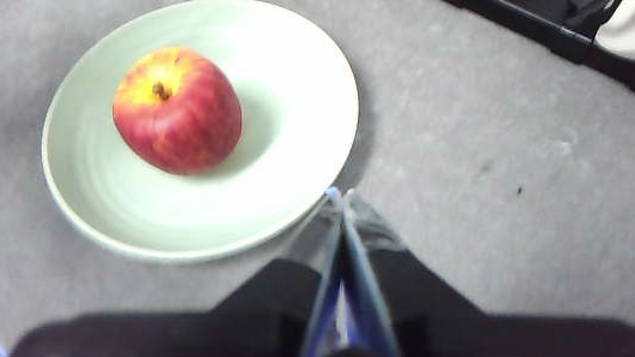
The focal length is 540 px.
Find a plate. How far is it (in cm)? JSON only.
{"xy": [287, 94], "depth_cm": 38.9}
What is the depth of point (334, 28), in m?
0.43
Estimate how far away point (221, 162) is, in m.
0.33
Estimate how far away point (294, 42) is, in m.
0.40
